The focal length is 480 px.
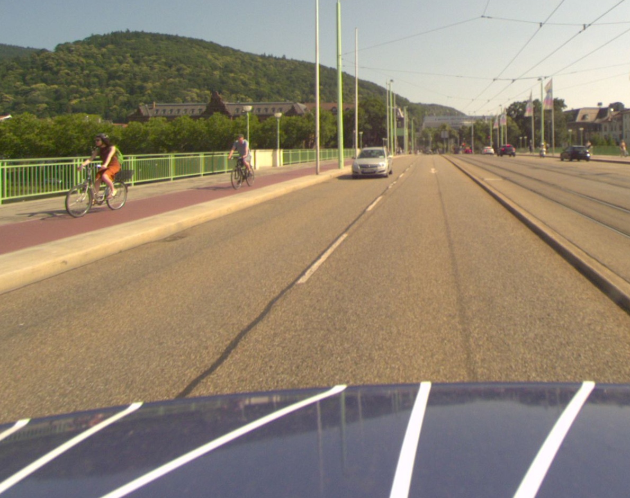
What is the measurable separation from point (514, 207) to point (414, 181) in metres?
9.86

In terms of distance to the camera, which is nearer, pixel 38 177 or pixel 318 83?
pixel 38 177

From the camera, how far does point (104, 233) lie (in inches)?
386

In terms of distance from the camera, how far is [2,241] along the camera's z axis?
9317 mm

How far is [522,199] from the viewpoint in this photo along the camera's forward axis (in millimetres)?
11823

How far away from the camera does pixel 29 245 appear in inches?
353

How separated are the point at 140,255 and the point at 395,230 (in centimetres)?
428

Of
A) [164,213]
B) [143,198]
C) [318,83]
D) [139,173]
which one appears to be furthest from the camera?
[318,83]

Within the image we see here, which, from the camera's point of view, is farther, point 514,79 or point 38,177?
point 514,79

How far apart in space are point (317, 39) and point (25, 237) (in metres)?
16.2

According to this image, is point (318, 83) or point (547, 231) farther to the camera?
point (318, 83)

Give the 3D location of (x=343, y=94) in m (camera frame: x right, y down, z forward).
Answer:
(1.75, -9.15, 28.26)

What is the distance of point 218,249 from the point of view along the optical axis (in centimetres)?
885

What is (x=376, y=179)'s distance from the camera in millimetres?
22172

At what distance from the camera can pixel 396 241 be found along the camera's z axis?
27.6 ft

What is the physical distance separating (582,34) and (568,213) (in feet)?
25.0

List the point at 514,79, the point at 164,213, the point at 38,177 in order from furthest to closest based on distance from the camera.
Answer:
1. the point at 514,79
2. the point at 38,177
3. the point at 164,213

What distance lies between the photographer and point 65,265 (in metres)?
7.59

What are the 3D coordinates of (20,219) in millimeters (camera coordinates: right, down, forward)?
(-5864, -768, 11796)

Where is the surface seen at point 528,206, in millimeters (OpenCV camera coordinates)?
(4947, -856, 10509)

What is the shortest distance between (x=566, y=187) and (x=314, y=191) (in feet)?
29.1

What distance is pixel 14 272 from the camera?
7239 mm

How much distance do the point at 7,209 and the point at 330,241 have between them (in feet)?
29.3
